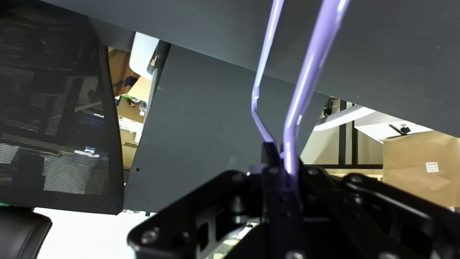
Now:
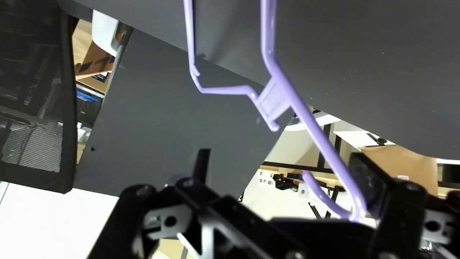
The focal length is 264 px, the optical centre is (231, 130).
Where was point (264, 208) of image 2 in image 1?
hidden
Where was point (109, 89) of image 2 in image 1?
[149, 111]
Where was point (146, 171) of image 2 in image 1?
[188, 185]
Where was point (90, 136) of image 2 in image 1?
[134, 158]
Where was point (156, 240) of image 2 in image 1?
on the gripper
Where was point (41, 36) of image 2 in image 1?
[83, 69]
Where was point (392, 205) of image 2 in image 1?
on the gripper
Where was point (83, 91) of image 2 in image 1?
[94, 116]
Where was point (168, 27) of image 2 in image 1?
[231, 48]
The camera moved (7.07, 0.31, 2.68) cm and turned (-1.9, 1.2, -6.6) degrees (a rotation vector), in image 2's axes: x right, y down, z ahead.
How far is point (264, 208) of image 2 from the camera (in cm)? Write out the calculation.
In image 1: hidden, so can't triangulate
Depth ~ 230.7 cm
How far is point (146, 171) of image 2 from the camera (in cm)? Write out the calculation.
In image 1: (188, 185)
Lens distortion: small
Corrected for the turn = (188, 185) rotated by (1.9, -1.2, 6.6) degrees = (177, 171)
Parallax in x = 177 - 146 = 31 px
Pixels from centre = 177 - 231 = -54 px
Depth = (focal length * move right - pixels from centre * move ahead) / parallax = (264 * 7.07 - (-54) * 2.68) / 31 = (1866.48 - (-144.72)) / 31 = 2011.2 / 31 = 64.9 cm
